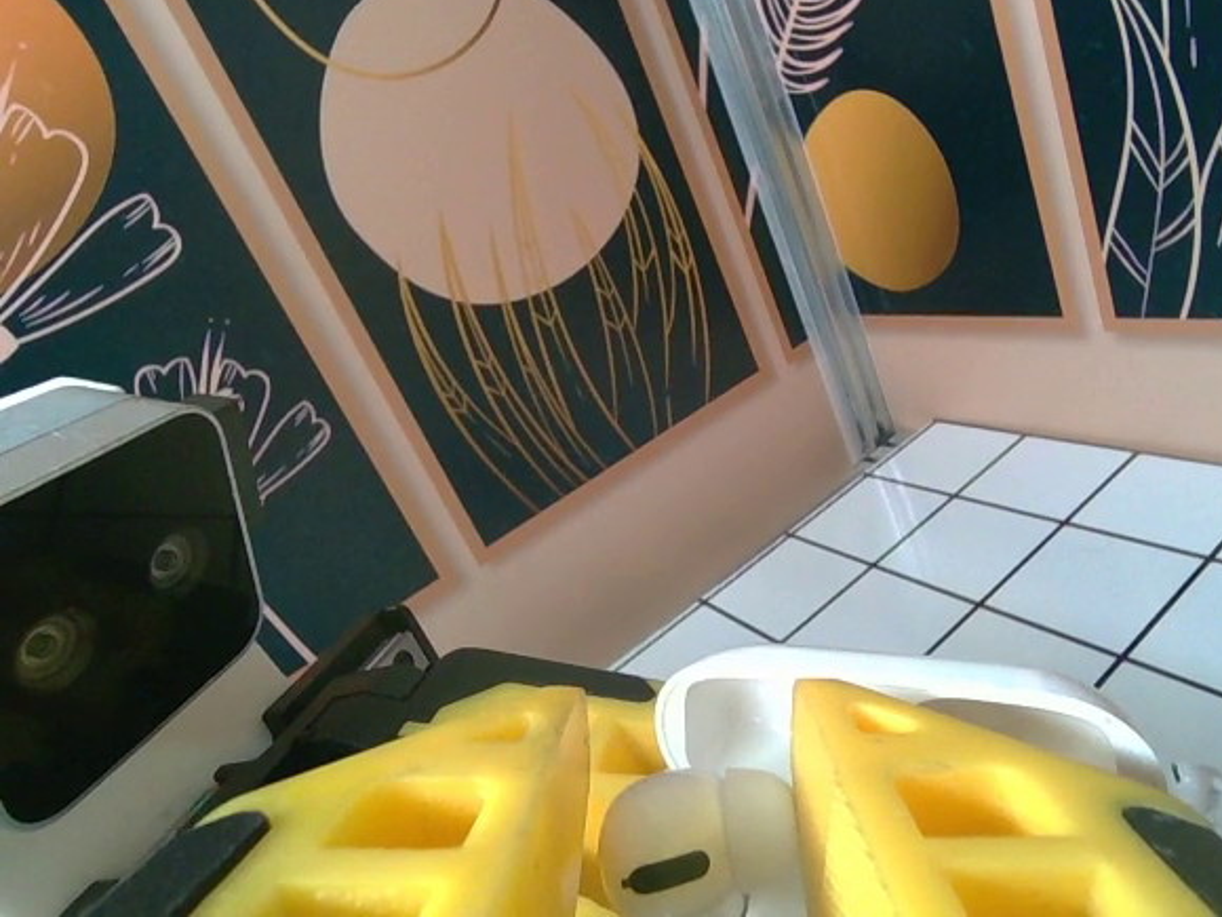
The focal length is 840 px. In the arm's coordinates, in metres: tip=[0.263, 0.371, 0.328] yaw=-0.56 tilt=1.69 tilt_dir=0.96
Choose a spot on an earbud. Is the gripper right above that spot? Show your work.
Earbud: at (690, 842)
Going straight down, the gripper lands at: (748, 844)
Gap right in the image ≈ -0.006 m
Gap up in the image ≈ 0.001 m
Image right, in the arm's axes = (cos(yaw), sin(yaw)) = (cos(-0.56), sin(-0.56)) = (0.847, -0.531)
Image up, in the arm's axes = (-sin(yaw), cos(yaw)) = (0.531, 0.847)
Move = gap right * image right + gap up * image up = -0.006 * (0.847, -0.531) + 0.001 * (0.531, 0.847) = (-0.005, 0.004) m
New position = tip + move = (0.263, 0.371) + (-0.005, 0.004) = (0.258, 0.375) m
Distance to move = sqrt((-0.005)^2 + 0.004^2) = 0.006 m
Lined up (within 0.02 m)? 0.006 < 0.02, so yes
